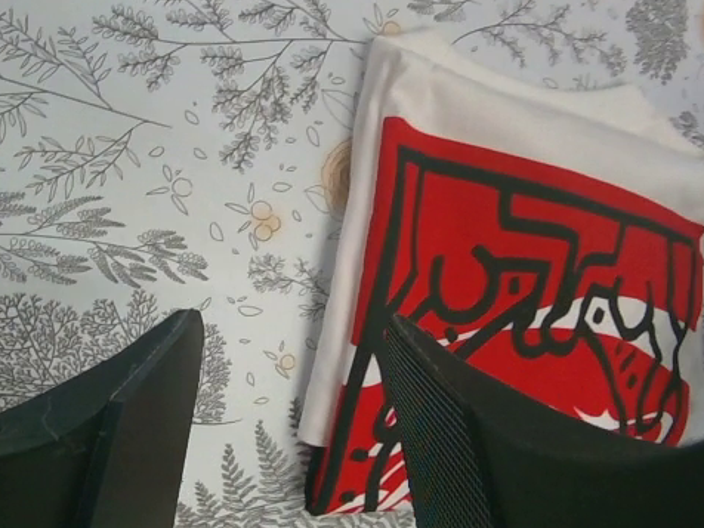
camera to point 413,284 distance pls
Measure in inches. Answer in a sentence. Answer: From the viewpoint of this photo, point 413,284 is 10.7 in away.
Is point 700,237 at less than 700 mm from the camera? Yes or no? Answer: Yes.
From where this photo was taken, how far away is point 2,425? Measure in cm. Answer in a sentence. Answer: Point 2,425 appears at a camera distance of 7.3 cm.
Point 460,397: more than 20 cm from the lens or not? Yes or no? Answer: No.
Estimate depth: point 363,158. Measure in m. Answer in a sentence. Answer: The range from the camera to point 363,158 is 0.267 m.
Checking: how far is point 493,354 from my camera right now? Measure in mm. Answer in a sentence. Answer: From the lens, point 493,354 is about 298 mm away.
